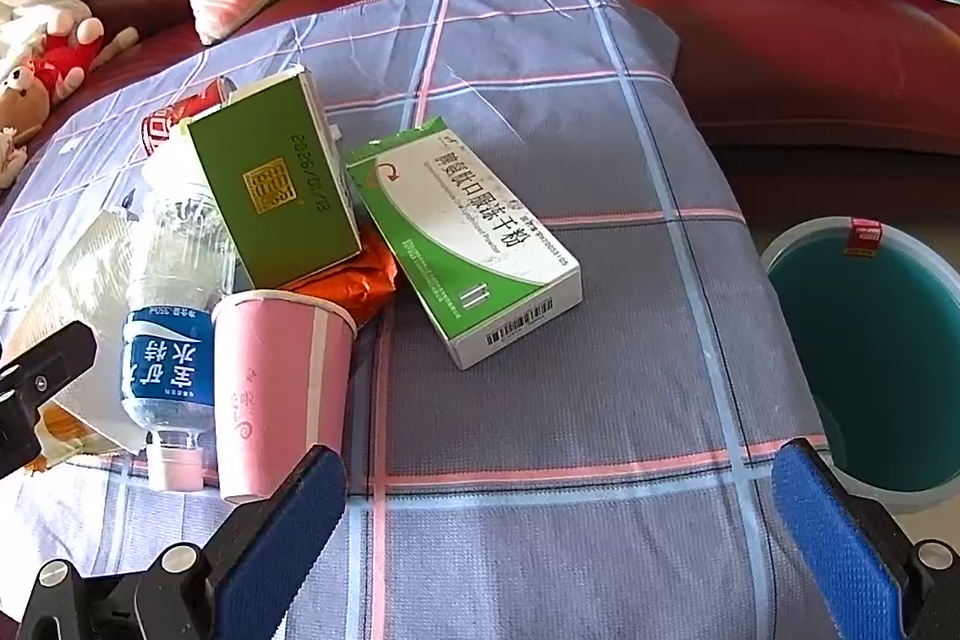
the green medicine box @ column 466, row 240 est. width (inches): 3
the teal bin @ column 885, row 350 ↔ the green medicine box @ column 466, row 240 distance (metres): 0.41
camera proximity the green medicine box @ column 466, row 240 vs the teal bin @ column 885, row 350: green medicine box
